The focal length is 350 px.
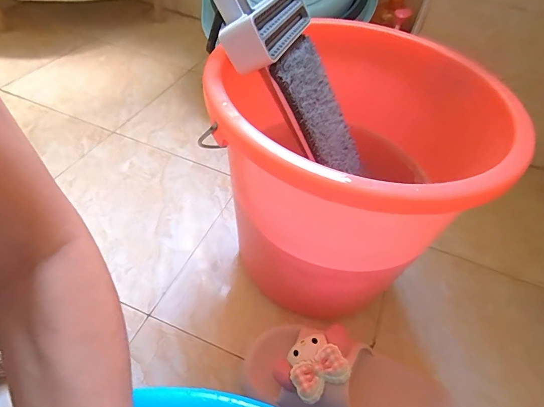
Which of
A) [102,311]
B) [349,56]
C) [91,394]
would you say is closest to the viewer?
[91,394]

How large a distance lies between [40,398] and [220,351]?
26.7 cm

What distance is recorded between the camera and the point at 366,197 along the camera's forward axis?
247 millimetres

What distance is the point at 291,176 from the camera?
263 millimetres

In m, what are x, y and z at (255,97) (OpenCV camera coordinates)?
(-0.019, -0.125, 0.413)

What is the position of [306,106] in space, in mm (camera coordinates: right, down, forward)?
(36, -102, 365)

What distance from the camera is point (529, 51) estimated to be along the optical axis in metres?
0.66

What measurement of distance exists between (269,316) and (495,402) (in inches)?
11.90

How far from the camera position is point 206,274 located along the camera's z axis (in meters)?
0.53

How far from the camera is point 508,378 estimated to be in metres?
0.45

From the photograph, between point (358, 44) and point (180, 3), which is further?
point (180, 3)

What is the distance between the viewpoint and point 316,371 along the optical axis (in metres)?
0.36

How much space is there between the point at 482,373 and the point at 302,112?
0.41 metres

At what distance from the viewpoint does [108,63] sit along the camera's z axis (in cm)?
90.4

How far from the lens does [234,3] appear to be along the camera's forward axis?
1.124 feet

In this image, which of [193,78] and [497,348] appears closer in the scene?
[497,348]

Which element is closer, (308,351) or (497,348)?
(308,351)

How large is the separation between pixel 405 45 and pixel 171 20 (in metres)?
0.87

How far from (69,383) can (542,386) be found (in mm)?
558

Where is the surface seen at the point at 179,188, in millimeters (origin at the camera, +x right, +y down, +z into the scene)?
(-170, -27, 642)

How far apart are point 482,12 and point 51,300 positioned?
2.514 feet

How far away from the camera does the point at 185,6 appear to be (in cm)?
105.2

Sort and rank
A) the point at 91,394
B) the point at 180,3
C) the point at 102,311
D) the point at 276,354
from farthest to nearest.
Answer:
the point at 180,3 → the point at 276,354 → the point at 102,311 → the point at 91,394
